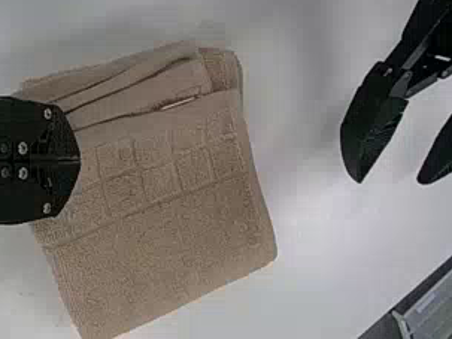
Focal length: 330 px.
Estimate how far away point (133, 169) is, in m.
0.24
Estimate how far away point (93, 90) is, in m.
0.23
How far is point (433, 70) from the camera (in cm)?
22.8
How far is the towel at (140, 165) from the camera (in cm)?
26.5
